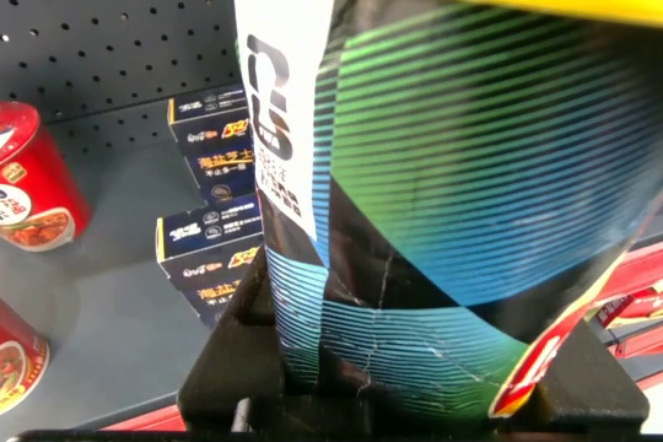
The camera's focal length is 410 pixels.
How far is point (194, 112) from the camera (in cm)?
32.8
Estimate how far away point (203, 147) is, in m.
0.34
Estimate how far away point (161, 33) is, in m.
0.38
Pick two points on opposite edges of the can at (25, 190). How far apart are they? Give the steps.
Real size ≈ 12.6 cm
Edge pixels: (25, 104), (25, 249)
Size in pixels = 249 - 104 = 145 px
